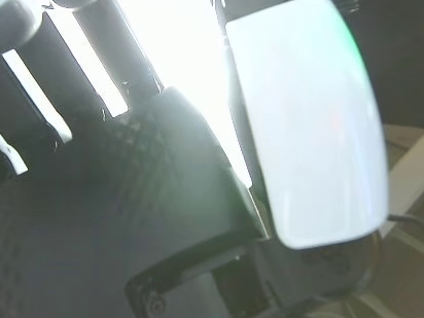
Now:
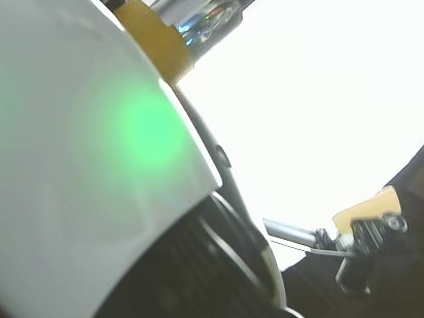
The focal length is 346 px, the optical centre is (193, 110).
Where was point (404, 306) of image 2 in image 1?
out of view
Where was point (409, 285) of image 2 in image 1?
out of view
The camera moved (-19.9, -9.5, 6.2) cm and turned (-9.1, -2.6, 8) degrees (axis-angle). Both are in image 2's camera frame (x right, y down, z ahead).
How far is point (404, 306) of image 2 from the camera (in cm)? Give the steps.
Same point in image 1: out of view, so can't triangulate
Depth ≈ 170.1 cm
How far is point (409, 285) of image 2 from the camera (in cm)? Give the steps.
Same point in image 1: out of view, so can't triangulate
Depth ≈ 172.3 cm
